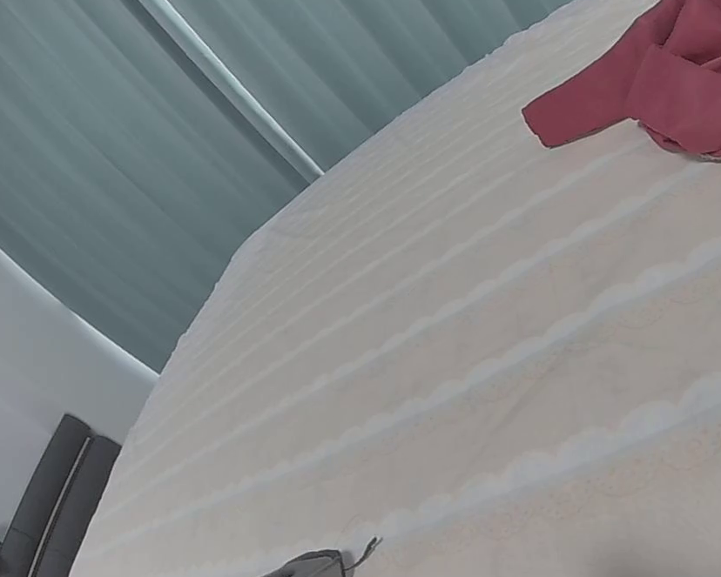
The depth gap between point (171, 369) and the farther point (239, 155) is 637 millimeters.
The depth gap between point (689, 55) and the farther point (379, 271) is 243 millimeters.
The depth gap between point (373, 528) and the farther point (475, 7) is 1019 millimeters.
Relative to the camera, point (478, 227) sits at a depth of 385 millimeters.
